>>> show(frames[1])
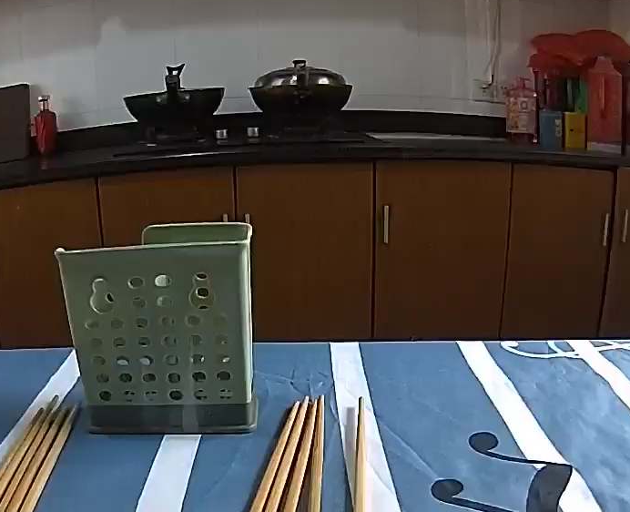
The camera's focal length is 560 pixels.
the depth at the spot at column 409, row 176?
4.9 ft
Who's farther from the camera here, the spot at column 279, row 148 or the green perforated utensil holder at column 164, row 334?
the spot at column 279, row 148
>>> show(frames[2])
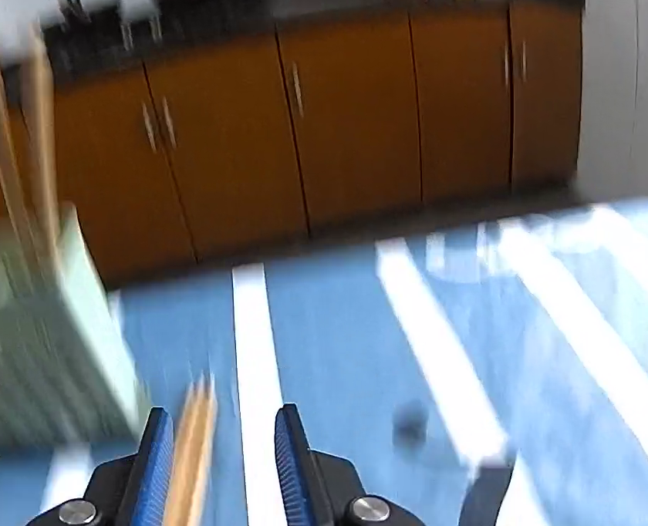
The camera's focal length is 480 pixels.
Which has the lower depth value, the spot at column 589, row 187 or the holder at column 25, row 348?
the holder at column 25, row 348
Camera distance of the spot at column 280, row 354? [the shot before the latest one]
1.7 ft
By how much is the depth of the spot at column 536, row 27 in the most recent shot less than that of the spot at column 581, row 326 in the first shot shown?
1.0 ft
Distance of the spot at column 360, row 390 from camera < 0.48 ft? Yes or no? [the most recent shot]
no
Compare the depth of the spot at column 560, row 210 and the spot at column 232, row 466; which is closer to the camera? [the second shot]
the spot at column 232, row 466
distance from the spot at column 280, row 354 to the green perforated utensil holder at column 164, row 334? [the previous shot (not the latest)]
0.6 ft
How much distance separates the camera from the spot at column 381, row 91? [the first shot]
6.5 ft
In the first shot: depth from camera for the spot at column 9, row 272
4.7 ft
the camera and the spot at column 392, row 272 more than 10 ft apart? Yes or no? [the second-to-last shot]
no
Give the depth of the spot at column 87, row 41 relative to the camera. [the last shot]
4.0 ft
